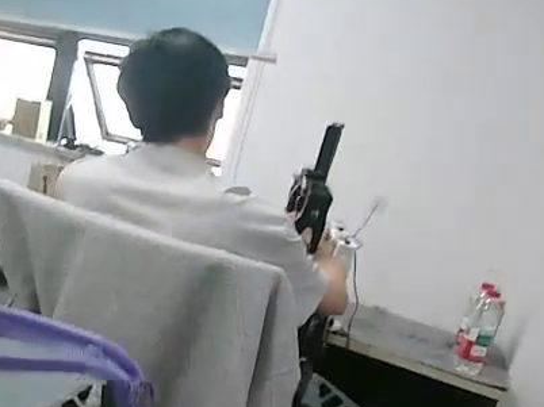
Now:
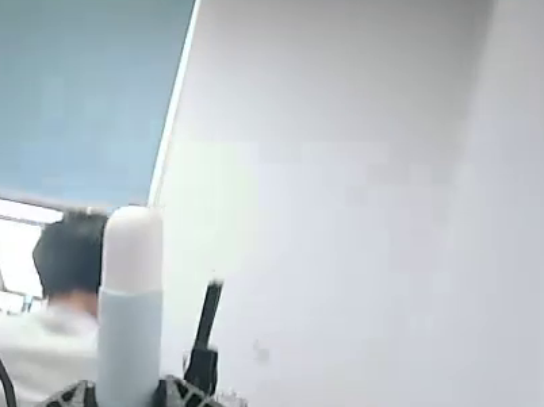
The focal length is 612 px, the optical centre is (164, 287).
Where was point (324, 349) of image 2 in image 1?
[453, 199]
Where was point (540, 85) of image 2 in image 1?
out of view
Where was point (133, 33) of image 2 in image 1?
out of view
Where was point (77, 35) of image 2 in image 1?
out of view
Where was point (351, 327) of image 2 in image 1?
[488, 175]
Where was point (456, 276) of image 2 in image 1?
out of view
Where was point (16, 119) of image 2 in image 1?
out of view
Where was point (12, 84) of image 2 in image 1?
out of view
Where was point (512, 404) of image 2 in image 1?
out of view
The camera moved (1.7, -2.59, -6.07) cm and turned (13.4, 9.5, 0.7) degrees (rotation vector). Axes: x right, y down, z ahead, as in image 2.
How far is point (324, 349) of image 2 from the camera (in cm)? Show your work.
Same point in image 1: (453, 199)
Lens distortion: small
With the camera's turn undone = (453, 199) rotated by (-13.4, -9.5, -0.7) degrees = (335, 341)
Parallax in x = 335 − 324 = 11 px
Pixels from centre = 335 − 164 = 171 px
Depth = (focal length × move right − pixels from centre × move ahead) ÷ parallax = (612 × 1.7 − 171 × (-6.07)) ÷ 11 = (1040.4 − (-1037.97)) ÷ 11 = 2078.37 ÷ 11 = 188.9 cm
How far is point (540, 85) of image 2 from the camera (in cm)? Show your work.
Same point in image 1: out of view, so can't triangulate
Depth ≈ 159.3 cm
